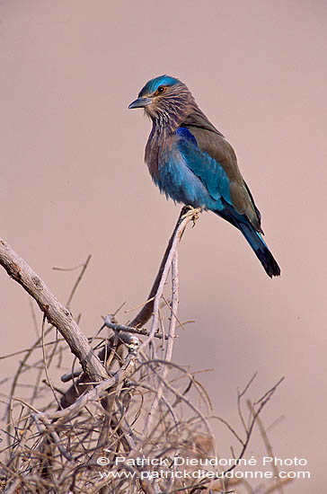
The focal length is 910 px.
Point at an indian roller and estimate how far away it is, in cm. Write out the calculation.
Location: (198, 162)
Endpoints: (146, 83), (276, 275)
Apparent size = sqrt((276 - 146)**2 + (275 - 83)**2) = 232 px
Real size ~ 28.0 cm
Distance from the camera = focal length * real size / apparent size = 910 * 28.0 / 232 = 109.8 cm
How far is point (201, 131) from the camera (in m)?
1.103
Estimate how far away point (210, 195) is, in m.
1.091
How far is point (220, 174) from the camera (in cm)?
110.3
